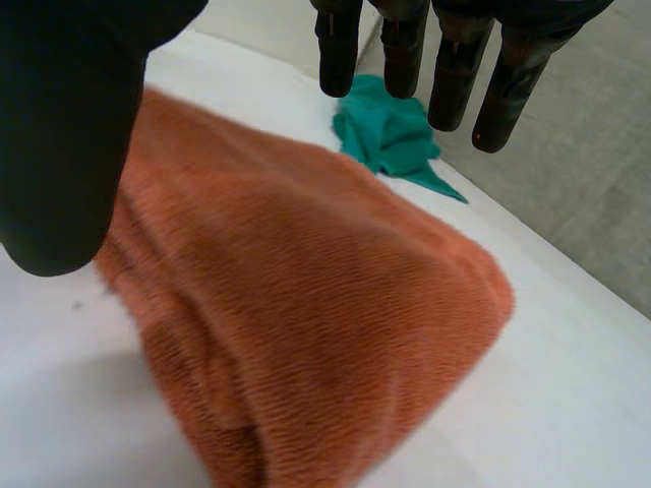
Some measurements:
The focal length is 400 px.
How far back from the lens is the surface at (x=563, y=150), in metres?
0.638
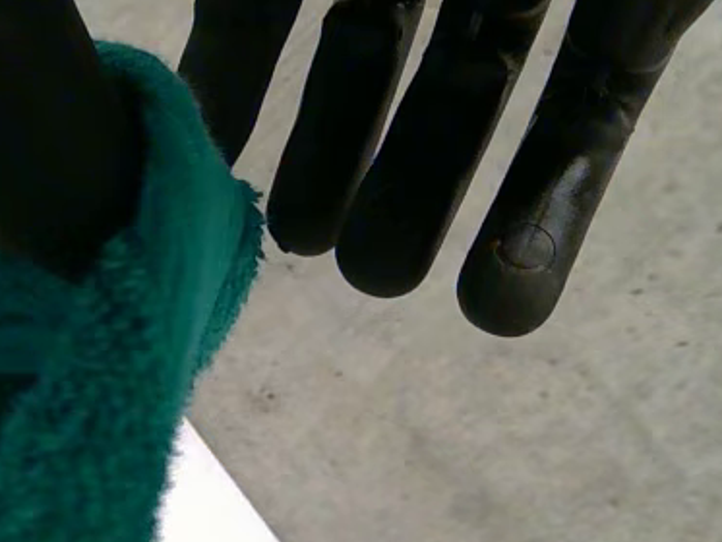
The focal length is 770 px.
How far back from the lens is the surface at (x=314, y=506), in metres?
0.671
